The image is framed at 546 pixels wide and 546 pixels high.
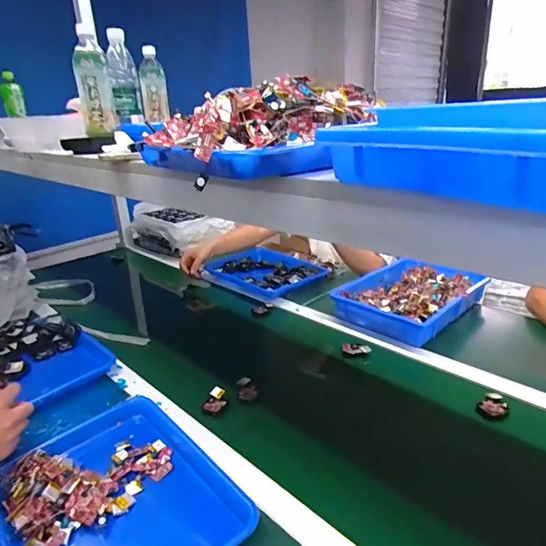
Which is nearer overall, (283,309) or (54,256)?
(283,309)

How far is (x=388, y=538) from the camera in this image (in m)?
0.709

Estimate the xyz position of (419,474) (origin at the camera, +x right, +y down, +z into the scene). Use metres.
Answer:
(0.263, 0.360, 0.742)

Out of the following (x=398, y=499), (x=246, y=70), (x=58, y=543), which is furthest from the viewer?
(x=246, y=70)

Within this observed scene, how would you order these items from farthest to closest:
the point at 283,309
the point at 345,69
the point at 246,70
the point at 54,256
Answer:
the point at 345,69 → the point at 246,70 → the point at 54,256 → the point at 283,309

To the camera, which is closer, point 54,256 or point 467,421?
point 467,421

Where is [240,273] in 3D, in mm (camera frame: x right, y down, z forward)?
(-98, 2, 1232)

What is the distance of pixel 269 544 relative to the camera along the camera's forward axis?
1.560 feet

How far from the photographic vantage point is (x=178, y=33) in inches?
57.54

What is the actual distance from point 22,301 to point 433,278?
41.75 inches

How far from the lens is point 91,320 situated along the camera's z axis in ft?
3.506

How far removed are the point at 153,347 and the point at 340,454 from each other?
1.484ft

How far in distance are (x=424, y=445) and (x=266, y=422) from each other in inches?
11.73

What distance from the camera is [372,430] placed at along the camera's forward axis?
0.760 meters

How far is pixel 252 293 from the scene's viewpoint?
107.4 cm

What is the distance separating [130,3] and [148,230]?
2.240 ft

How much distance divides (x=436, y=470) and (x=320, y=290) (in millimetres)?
537

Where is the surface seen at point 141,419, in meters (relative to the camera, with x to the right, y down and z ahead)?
(-0.218, 0.244, 0.688)

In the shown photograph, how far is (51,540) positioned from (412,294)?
76.4 cm

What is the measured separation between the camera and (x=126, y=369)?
814 mm

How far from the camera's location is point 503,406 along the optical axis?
0.662m

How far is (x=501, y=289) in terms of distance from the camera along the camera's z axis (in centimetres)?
121.3

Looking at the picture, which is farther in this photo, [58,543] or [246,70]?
[246,70]
